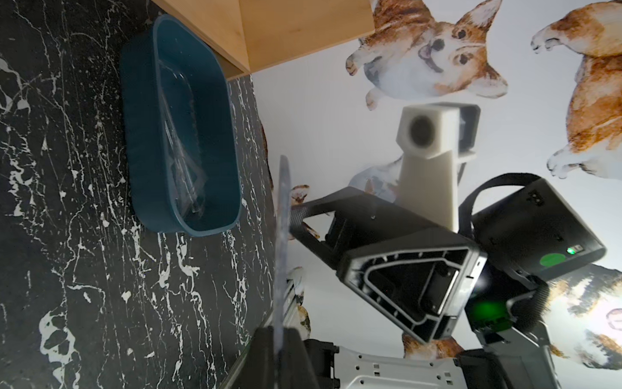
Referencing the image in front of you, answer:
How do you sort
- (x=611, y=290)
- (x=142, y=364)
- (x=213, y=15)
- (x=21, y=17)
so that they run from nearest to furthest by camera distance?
1. (x=21, y=17)
2. (x=142, y=364)
3. (x=213, y=15)
4. (x=611, y=290)

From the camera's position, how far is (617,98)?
0.65 meters

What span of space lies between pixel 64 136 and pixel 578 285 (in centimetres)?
92.7

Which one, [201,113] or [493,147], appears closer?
[201,113]

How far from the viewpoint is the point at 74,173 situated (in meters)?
0.24

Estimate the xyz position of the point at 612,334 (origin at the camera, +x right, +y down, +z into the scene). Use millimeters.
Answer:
(612, 266, 681)

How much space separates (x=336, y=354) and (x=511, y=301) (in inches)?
11.92

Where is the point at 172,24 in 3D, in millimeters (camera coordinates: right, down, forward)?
(-164, -188, 314)

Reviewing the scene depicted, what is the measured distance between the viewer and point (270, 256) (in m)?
0.69

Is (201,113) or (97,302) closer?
(97,302)

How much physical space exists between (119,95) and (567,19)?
0.86 m

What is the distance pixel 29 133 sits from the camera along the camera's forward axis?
0.20 m

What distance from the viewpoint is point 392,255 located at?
196 millimetres

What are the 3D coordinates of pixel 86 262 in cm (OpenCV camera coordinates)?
(-20.5, 5.8, 24.2)

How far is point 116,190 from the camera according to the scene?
0.28 meters

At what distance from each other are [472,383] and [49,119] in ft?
2.05

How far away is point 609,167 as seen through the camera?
2.157 ft

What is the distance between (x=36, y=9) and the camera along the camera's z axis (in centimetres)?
21.9

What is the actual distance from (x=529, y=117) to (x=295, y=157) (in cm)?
53.2

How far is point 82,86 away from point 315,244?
0.27 m

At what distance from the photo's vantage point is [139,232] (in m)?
0.31

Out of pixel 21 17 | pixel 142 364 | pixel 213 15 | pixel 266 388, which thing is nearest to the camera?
pixel 266 388

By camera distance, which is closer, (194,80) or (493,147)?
(194,80)
